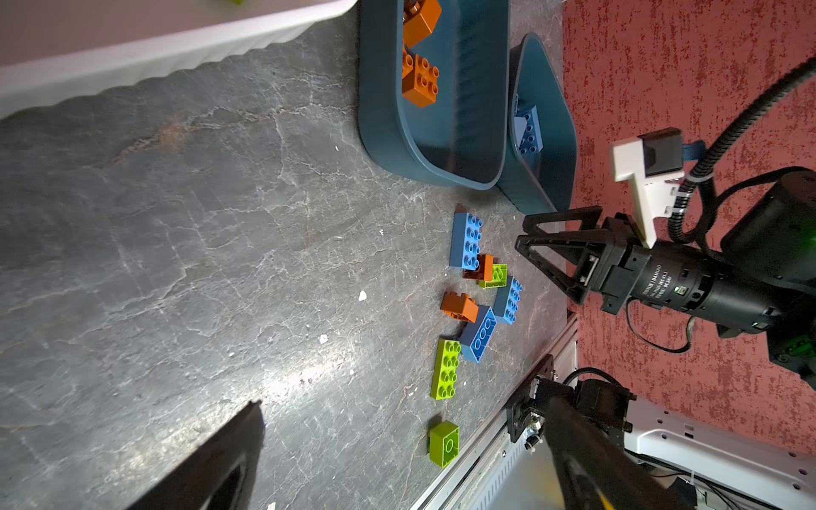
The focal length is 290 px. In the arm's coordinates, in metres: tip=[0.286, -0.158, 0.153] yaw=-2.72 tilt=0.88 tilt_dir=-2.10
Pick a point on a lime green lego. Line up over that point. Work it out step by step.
Lime green lego: pixel (449, 347)
Spot straight below the gripper: (252, 332)
Error right in the picture ≈ 0.211 m
Error up in the picture ≈ -0.054 m
Picture right, in the arm's axes = (cos(yaw), sin(yaw)) = (cos(-2.72), sin(-2.72)) = (-0.912, -0.409)
Picture up, in the arm's axes = (-sin(yaw), cos(yaw)) = (0.409, -0.912)
Move = error right × picture right + error up × picture up = 0.211 × (-0.912, -0.409) + (-0.054) × (0.409, -0.912) = (-0.215, -0.037) m
New position = tip + move = (0.286, -0.158) + (-0.215, -0.037) = (0.071, -0.195) m
Distance to move = √((-0.215)² + (-0.037)²) = 0.218 m
Lined up before the move (within 0.02 m)? 0.218 ≥ 0.02, so no
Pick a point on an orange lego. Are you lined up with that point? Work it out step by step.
Orange lego: pixel (460, 307)
Spot straight below the gripper: (252, 332)
Error right in the picture ≈ 0.215 m
Error up in the picture ≈ -0.009 m (measured in the arm's xy plane; from this camera angle, the point appears above the landing spot)
Picture right, in the arm's axes = (cos(yaw), sin(yaw)) = (cos(-2.72), sin(-2.72)) = (-0.912, -0.409)
Picture up, in the arm's axes = (-sin(yaw), cos(yaw)) = (0.409, -0.912)
Move = error right × picture right + error up × picture up = 0.215 × (-0.912, -0.409) + (-0.009) × (0.409, -0.912) = (-0.200, -0.080) m
New position = tip + move = (0.286, -0.158) + (-0.200, -0.080) = (0.086, -0.238) m
Distance to move = √((-0.200)² + (-0.080)²) = 0.215 m
Lined up (within 0.02 m)? 0.215 ≥ 0.02, so no
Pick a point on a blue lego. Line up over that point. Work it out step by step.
Blue lego: pixel (477, 333)
Spot straight below the gripper: (252, 332)
Error right in the picture ≈ 0.262 m
Error up in the picture ≈ -0.047 m
Picture right, in the arm's axes = (cos(yaw), sin(yaw)) = (cos(-2.72), sin(-2.72)) = (-0.912, -0.409)
Picture up, in the arm's axes = (-sin(yaw), cos(yaw)) = (0.409, -0.912)
Move = error right × picture right + error up × picture up = 0.262 × (-0.912, -0.409) + (-0.047) × (0.409, -0.912) = (-0.258, -0.064) m
New position = tip + move = (0.286, -0.158) + (-0.258, -0.064) = (0.028, -0.222) m
Distance to move = √((-0.258)² + (-0.064)²) = 0.266 m
Lined up before the move (within 0.02 m)? 0.266 ≥ 0.02, so no
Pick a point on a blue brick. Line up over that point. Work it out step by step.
Blue brick: pixel (505, 307)
Spot straight below the gripper: (252, 332)
Error right in the picture ≈ 0.345 m
Error up in the picture ≈ -0.025 m (measured in the arm's xy plane; from this camera angle, the point appears above the landing spot)
Picture right, in the arm's axes = (cos(yaw), sin(yaw)) = (cos(-2.72), sin(-2.72)) = (-0.912, -0.409)
Picture up, in the arm's axes = (-sin(yaw), cos(yaw)) = (0.409, -0.912)
Move = error right × picture right + error up × picture up = 0.345 × (-0.912, -0.409) + (-0.025) × (0.409, -0.912) = (-0.325, -0.118) m
New position = tip + move = (0.286, -0.158) + (-0.325, -0.118) = (-0.039, -0.276) m
Distance to move = √((-0.325)² + (-0.118)²) = 0.346 m
Lined up before the move (within 0.02 m)? 0.346 ≥ 0.02, so no
